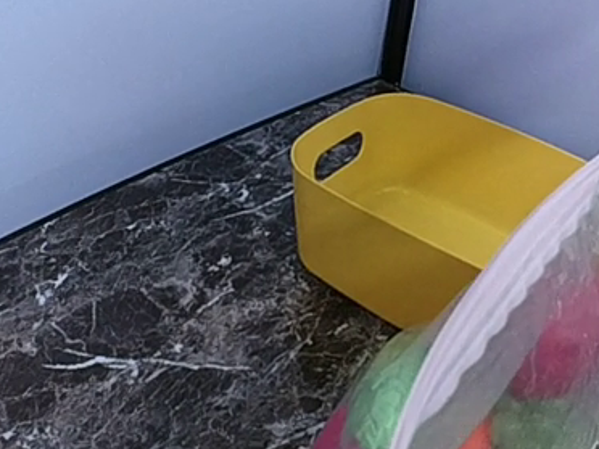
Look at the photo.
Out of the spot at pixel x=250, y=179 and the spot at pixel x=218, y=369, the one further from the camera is the spot at pixel x=250, y=179.
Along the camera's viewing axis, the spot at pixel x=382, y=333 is 45.9 centimetres out.
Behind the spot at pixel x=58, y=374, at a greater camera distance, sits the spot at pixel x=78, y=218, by 14.9 centimetres.
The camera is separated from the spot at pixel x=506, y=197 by 53.8 centimetres.
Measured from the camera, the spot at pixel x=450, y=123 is 54.6 centimetres away.
